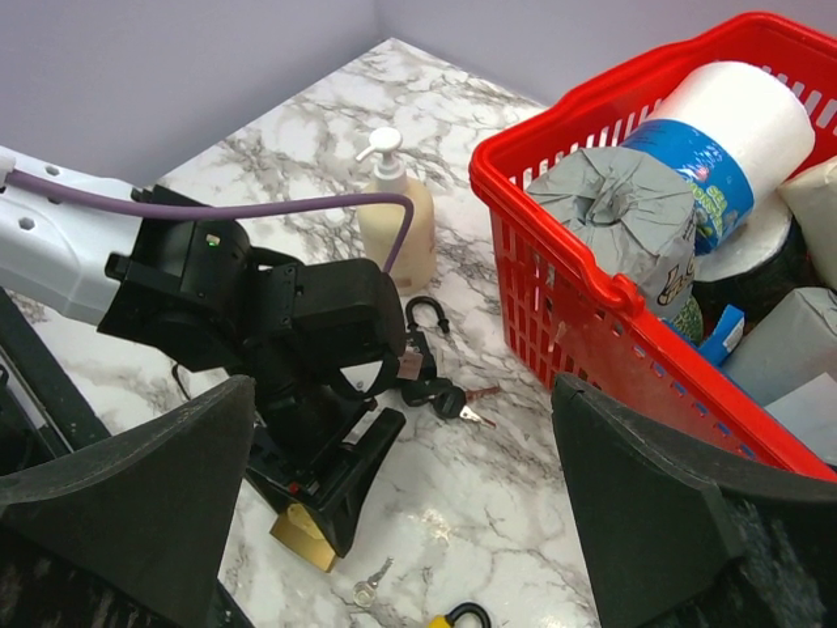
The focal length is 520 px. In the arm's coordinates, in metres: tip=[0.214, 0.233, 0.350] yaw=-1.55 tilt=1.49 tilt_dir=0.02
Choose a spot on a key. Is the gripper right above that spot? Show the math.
Key: pixel (451, 402)
Where the gripper would land: (434, 578)
Error right in the image: about 0.020 m
Error up in the image: about 0.151 m
Image right, in the arm's axes = (cos(yaw), sin(yaw)) = (cos(-1.55), sin(-1.55)) = (0.021, -1.000)
Image up, in the arm's axes = (-sin(yaw), cos(yaw)) = (1.000, 0.021)
Move = error right * image right + error up * image up = 0.020 * (0.021, -1.000) + 0.151 * (1.000, 0.021) = (0.151, -0.017) m
New position = tip + move = (0.214, 0.233) + (0.151, -0.017) = (0.365, 0.216) m
Distance to move = sqrt(0.151^2 + (-0.017)^2) = 0.152 m
Lined up (within 0.02 m)? 0.152 >= 0.02, so no
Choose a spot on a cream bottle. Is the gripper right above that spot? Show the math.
Cream bottle: pixel (413, 268)
Where the gripper would land: (434, 578)
Error right in the image: about -0.014 m
Error up in the image: about 0.288 m
Image right, in the arm's axes = (cos(yaw), sin(yaw)) = (cos(-1.55), sin(-1.55)) = (0.021, -1.000)
Image up, in the arm's axes = (-sin(yaw), cos(yaw)) = (1.000, 0.021)
Move = error right * image right + error up * image up = -0.014 * (0.021, -1.000) + 0.288 * (1.000, 0.021) = (0.288, 0.020) m
New position = tip + move = (0.214, 0.233) + (0.288, 0.020) = (0.502, 0.253) m
Distance to move = sqrt(0.288^2 + 0.020^2) = 0.289 m
Lined up (within 0.02 m)? 0.289 >= 0.02, so no
